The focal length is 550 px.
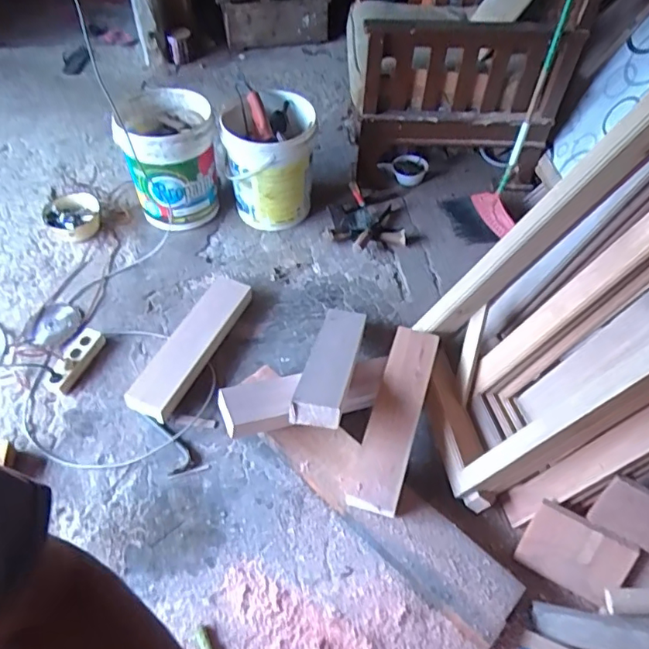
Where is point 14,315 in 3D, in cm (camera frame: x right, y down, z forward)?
(-93.0, -2.7, 165.7)

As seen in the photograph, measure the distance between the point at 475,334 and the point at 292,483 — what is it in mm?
627

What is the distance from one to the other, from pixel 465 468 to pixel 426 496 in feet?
0.427

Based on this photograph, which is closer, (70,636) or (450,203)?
(70,636)

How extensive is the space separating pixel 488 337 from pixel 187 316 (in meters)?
0.886

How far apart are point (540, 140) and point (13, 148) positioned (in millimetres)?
1920

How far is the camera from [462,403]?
4.753ft

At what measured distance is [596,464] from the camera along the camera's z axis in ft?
3.808

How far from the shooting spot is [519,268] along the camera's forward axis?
138.7 centimetres

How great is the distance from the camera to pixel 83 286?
5.665 ft

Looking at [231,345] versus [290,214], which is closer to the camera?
[231,345]

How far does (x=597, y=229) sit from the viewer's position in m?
1.359

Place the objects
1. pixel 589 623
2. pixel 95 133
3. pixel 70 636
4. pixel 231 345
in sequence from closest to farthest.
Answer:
pixel 70 636
pixel 589 623
pixel 231 345
pixel 95 133

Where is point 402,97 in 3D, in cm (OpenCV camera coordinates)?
(26.7, -77.9, 189.6)

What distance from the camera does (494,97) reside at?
189.2cm

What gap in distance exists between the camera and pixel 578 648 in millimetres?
1134

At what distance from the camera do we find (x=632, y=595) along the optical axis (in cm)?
112.9

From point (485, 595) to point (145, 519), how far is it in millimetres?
789

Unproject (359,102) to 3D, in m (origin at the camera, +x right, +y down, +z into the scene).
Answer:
(0.121, -0.760, 1.895)

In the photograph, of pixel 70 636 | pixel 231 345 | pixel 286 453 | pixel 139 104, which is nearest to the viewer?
pixel 70 636

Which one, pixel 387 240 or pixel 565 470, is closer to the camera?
pixel 565 470

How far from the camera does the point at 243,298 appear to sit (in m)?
1.681

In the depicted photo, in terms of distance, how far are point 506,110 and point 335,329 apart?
103.2 cm
